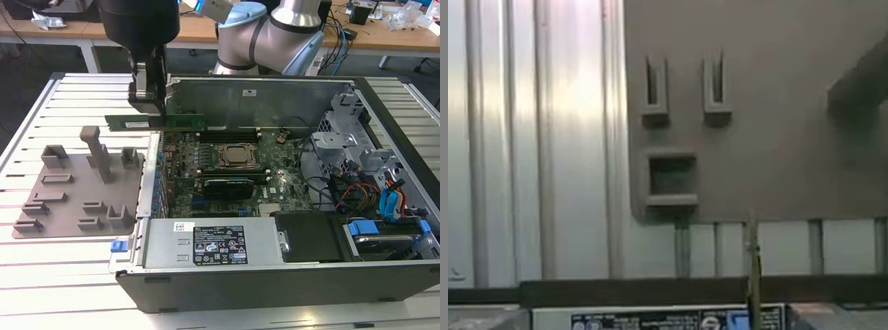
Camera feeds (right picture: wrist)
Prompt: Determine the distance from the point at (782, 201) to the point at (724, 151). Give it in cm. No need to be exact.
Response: About 4 centimetres

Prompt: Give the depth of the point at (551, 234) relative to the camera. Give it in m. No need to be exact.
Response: About 0.39 metres

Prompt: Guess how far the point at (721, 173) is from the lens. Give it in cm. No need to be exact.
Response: About 38 centimetres

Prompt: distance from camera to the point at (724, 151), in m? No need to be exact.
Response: About 0.38 metres

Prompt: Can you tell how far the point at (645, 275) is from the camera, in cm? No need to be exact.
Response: About 38 centimetres

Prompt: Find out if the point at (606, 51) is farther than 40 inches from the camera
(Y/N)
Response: N

